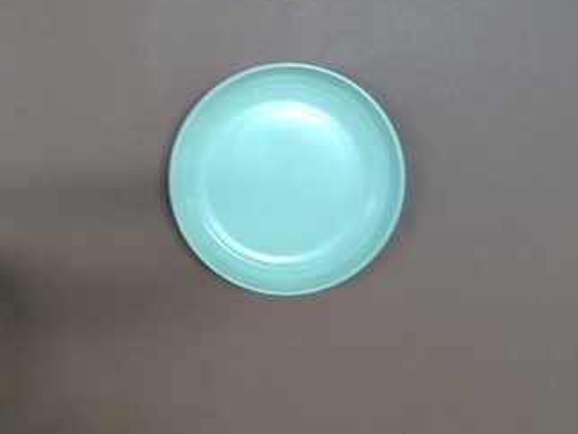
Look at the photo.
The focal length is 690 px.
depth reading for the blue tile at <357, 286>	No blue tile in view
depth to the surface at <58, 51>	0.576 m
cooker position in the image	Not visible
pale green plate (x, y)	<288, 180>
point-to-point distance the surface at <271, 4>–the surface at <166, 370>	0.341 m
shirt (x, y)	No shirt visible
